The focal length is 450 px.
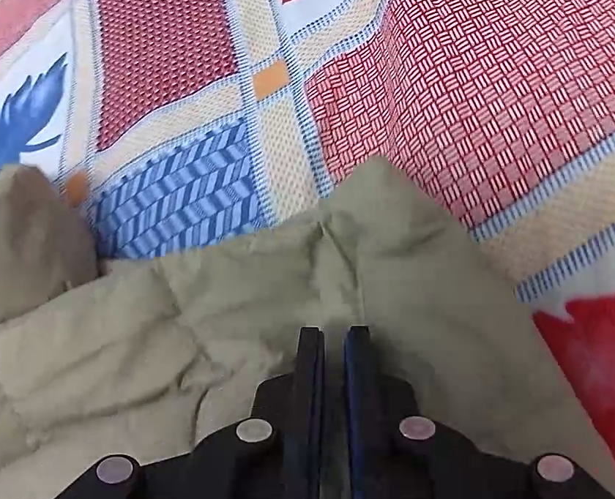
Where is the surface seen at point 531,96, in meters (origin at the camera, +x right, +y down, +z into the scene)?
(0.072, -0.050, 0.128)

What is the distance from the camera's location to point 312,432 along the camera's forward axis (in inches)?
3.07

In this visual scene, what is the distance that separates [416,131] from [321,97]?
47 mm

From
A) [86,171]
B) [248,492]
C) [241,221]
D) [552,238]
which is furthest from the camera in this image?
[86,171]

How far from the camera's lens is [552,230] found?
0.401 ft

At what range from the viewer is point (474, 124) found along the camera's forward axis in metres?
0.138

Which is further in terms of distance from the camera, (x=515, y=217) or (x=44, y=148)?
(x=44, y=148)

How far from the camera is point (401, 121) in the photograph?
6.06 inches

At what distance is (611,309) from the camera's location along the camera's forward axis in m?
0.109

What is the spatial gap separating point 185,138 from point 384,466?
175mm

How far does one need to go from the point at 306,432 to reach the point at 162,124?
0.590 ft

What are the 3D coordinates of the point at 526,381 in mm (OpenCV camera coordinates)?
(55, 34, 102)

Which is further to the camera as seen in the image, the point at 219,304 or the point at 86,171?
the point at 86,171

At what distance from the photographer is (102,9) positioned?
258mm

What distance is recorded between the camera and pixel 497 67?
135mm

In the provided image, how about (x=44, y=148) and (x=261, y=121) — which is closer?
(x=261, y=121)

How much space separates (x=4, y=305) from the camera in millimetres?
149

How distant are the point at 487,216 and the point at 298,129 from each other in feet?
0.276

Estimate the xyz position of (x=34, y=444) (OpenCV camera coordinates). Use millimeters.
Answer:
(-105, 75, 138)

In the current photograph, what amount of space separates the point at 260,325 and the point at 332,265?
28 mm

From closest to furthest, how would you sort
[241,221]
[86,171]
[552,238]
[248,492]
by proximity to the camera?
[248,492] < [552,238] < [241,221] < [86,171]

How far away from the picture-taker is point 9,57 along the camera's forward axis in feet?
0.994
